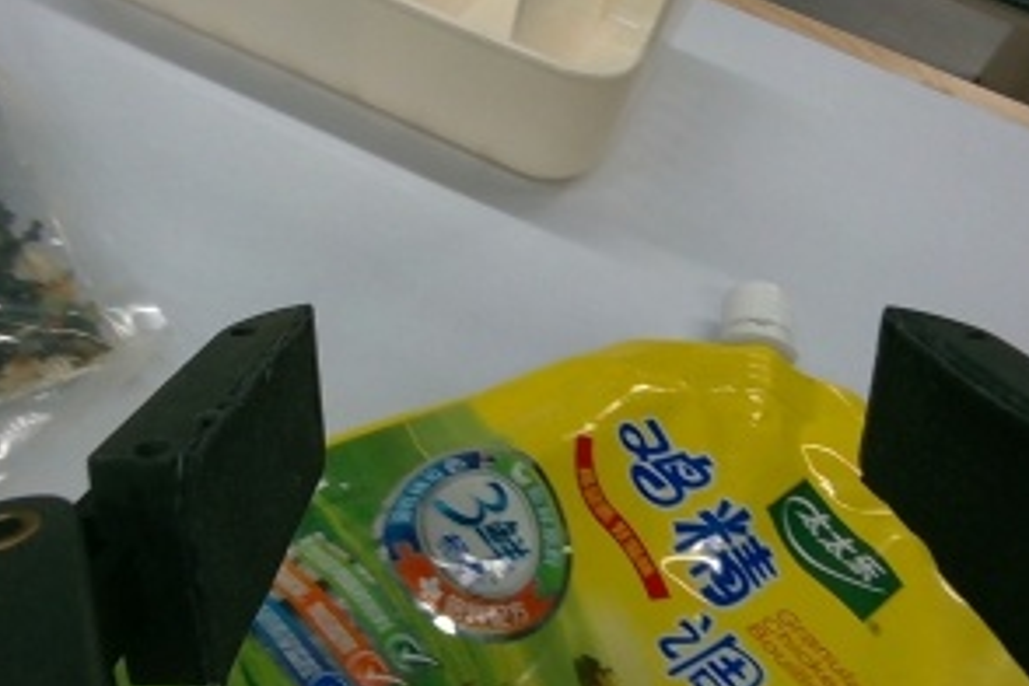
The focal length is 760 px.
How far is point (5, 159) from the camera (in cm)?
21.3
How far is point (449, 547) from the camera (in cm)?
14.3
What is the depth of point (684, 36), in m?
0.344
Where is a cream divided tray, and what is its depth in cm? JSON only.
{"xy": [470, 1], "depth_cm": 31.2}
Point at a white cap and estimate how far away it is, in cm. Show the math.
Position in the image: (757, 309)
Opposite edges: (727, 306), (788, 323)
Span in the image = √((788 − 727)² + (323 − 306)²) = 63 px
Real span ≈ 1.7 cm
Depth = focal length × real span ÷ span in the image = 760 × 1.7 ÷ 63 = 20.5 cm
